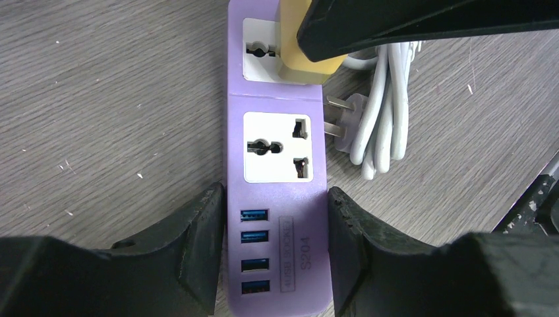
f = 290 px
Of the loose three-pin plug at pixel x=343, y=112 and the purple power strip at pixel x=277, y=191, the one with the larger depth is the loose three-pin plug.
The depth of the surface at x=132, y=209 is 14.1 cm.
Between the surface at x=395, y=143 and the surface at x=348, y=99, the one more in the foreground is the surface at x=395, y=143.
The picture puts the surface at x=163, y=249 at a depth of 6.9 cm.
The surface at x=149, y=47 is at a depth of 15.5 cm.
